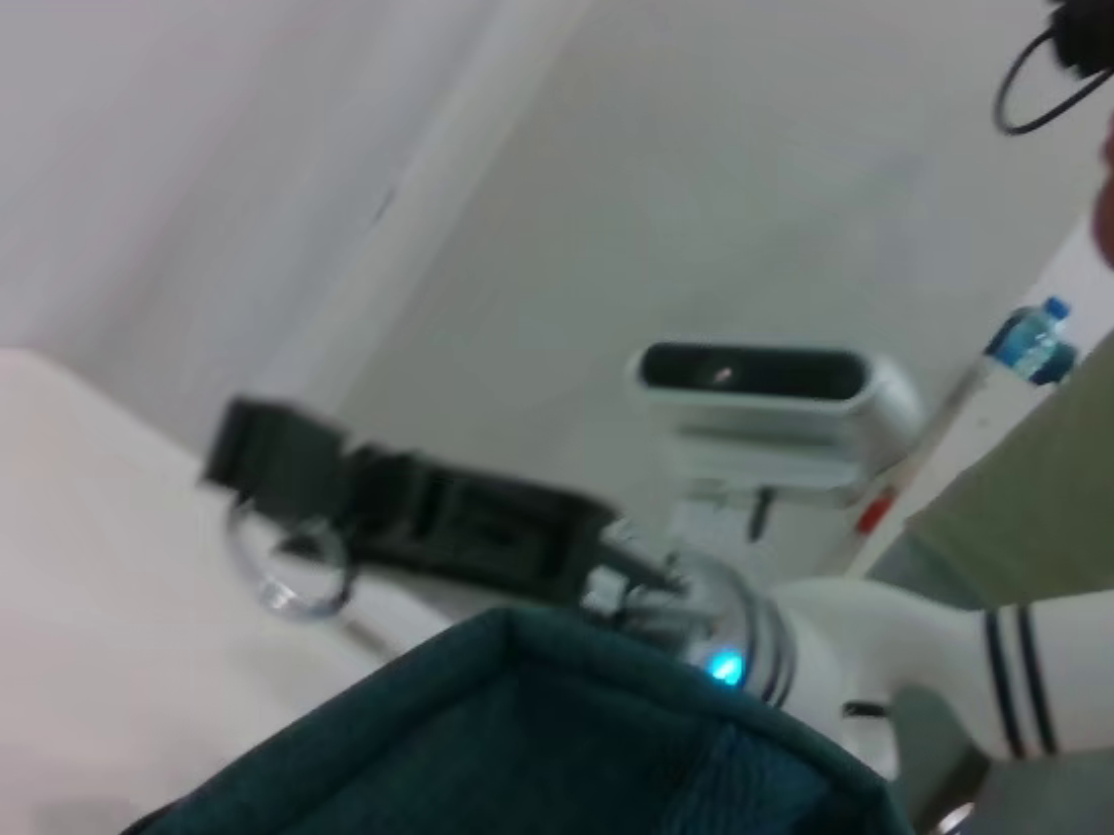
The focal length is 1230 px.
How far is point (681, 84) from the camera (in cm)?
132.7
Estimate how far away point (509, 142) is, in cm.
132.7
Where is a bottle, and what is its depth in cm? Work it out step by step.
Position in the image: (1027, 345)
Edge pixels: (1009, 368), (1066, 304)
Size in the image = √((1066 − 1009)² + (368 − 304)²) = 86 px
Actual size ≈ 10.1 cm
Depth = focal length × actual size ÷ size in the image = 1230 × 10.1 ÷ 86 = 144.5 cm
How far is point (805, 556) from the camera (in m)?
1.427
